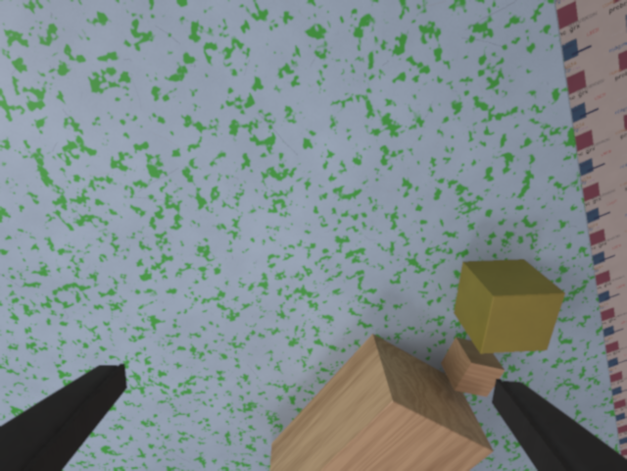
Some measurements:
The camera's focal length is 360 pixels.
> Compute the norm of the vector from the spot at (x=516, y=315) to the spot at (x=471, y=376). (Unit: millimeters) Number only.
68
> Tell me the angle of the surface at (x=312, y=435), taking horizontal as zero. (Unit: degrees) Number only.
90
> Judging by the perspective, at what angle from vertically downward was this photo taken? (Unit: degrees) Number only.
25
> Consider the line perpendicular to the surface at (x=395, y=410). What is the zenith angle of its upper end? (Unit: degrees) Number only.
0
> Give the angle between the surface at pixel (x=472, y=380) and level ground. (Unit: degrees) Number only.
0
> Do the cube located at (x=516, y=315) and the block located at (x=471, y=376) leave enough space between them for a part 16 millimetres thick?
Yes.
